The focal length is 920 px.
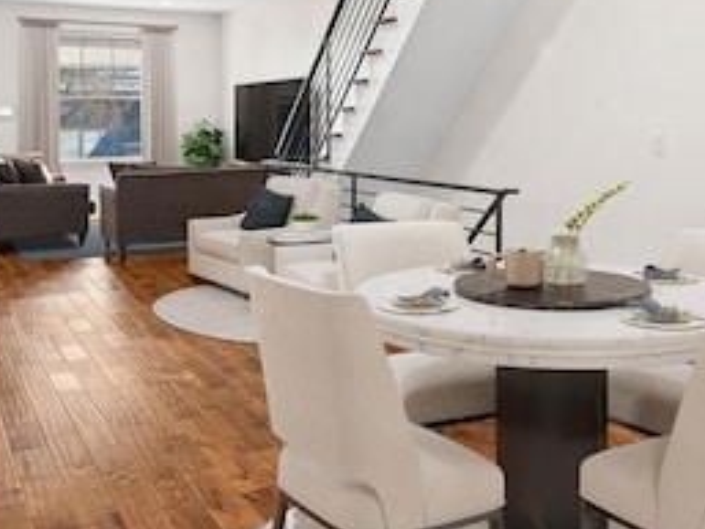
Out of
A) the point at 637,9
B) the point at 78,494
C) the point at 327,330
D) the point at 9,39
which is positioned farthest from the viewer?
the point at 9,39

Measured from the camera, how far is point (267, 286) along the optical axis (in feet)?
6.64

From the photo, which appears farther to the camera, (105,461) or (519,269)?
(105,461)

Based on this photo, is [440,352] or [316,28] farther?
[316,28]

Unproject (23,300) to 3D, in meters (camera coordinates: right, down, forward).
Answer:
(-2.27, 0.21, 6.75)

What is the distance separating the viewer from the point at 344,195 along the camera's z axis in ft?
25.3

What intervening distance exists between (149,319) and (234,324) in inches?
24.1

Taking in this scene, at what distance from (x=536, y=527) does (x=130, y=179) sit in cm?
648

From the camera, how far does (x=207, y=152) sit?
37.5 feet

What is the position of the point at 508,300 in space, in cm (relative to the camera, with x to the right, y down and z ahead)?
(38, 8, 222)

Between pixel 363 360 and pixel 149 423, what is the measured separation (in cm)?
239

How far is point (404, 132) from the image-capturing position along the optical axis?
260 inches

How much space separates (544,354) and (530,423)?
521 mm

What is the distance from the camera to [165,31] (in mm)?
11749

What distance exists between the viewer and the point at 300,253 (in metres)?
5.94

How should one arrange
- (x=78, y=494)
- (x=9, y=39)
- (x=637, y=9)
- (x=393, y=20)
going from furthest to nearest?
(x=9, y=39), (x=393, y=20), (x=637, y=9), (x=78, y=494)

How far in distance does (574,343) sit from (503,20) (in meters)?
4.43

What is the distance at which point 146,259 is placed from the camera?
8512 millimetres

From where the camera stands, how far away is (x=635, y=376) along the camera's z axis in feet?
8.69

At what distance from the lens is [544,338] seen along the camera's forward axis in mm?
1888

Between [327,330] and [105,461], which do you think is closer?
[327,330]

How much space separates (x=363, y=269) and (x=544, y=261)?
2.51 feet

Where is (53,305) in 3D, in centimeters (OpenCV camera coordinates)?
(-200, 24, 654)
